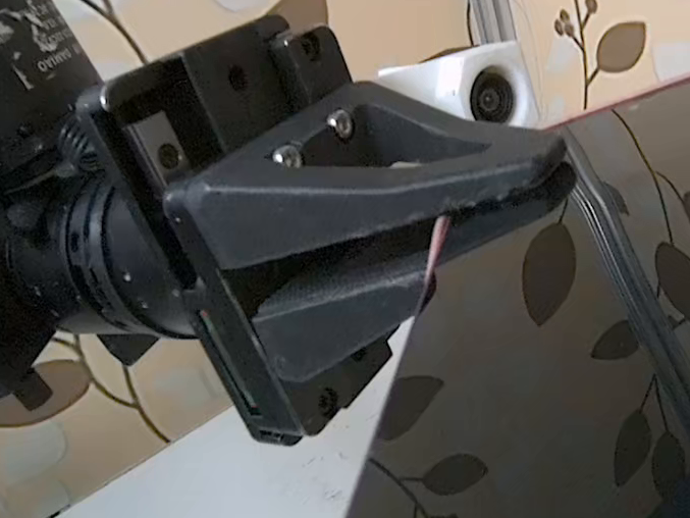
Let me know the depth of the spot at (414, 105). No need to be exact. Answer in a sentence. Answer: The z-distance from the camera to the spot at (414, 105) is 0.19 m.
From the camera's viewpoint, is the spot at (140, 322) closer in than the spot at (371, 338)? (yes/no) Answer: No
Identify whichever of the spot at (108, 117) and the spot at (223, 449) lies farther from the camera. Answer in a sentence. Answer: Seen from the camera, of the spot at (108, 117) and the spot at (223, 449) the further one is the spot at (223, 449).
